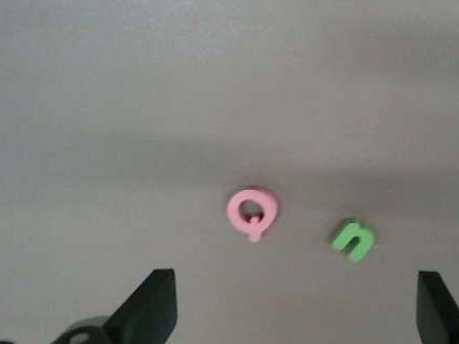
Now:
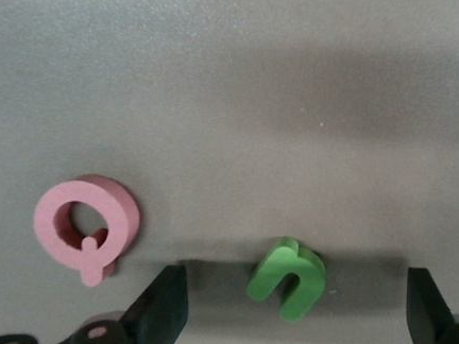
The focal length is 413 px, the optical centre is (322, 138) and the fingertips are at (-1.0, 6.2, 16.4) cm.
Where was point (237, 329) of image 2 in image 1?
[325, 265]
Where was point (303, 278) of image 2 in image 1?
[363, 238]
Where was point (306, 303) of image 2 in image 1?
[364, 251]
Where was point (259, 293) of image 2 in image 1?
[338, 246]
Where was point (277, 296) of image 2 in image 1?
[347, 248]
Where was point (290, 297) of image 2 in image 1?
[355, 248]
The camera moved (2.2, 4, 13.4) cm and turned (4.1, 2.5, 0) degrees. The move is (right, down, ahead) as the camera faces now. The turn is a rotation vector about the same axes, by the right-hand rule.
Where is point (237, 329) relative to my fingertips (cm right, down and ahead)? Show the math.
Match in image 1: (325, 265)
Lens distortion: small
With the camera's turn undone = (325, 265) rotated by (-4.1, -2.5, 0) degrees = (307, 298)
Parallax in x = 307 - 237 = 70 px
Pixels from centre = 307 - 322 = -15 px
Depth = (focal length * move right - pixels from centre * move ahead) / parallax = (413 * 2.2 - (-15) * 13.4) / 70 = (908.6 - (-201)) / 70 = 1109.6 / 70 = 15.9 cm
Right of the camera = (x - centre x) * depth / focal length = (237 - 322) * 15.9 / 413 = -3.3 cm
Down from the camera = (y - centre y) * depth / focal length = (329 - 138) * 15.9 / 413 = 7.4 cm
From the fingertips = (right, down, depth) - fingertips = (-3.3, 7.4, 15.9) - (-1.0, 6.2, 16.4) = (-2.3, 1.2, -0.5) cm
Would closing now pinch that exact spot? maybe
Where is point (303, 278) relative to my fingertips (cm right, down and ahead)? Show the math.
Match in image 1: (363, 238)
Lens distortion: small
With the camera's turn undone = (363, 238) rotated by (-4.1, -2.5, 0) degrees = (346, 269)
Parallax in x = 346 - 303 = 43 px
Pixels from centre = 346 - 322 = 24 px
Depth = (focal length * move right - pixels from centre * move ahead) / parallax = (413 * 2.2 - 24 * 13.4) / 43 = (908.6 - 321.6) / 43 = 587 / 43 = 13.7 cm
Right of the camera = (x - centre x) * depth / focal length = (303 - 322) * 13.7 / 413 = -0.6 cm
Down from the camera = (y - centre y) * depth / focal length = (278 - 138) * 13.7 / 413 = 4.6 cm
From the fingertips = (right, down, depth) - fingertips = (-0.6, 4.6, 13.7) - (-1.0, 6.2, 16.4) = (0.4, -1.6, -2.7) cm
Would closing now pinch that exact spot? maybe
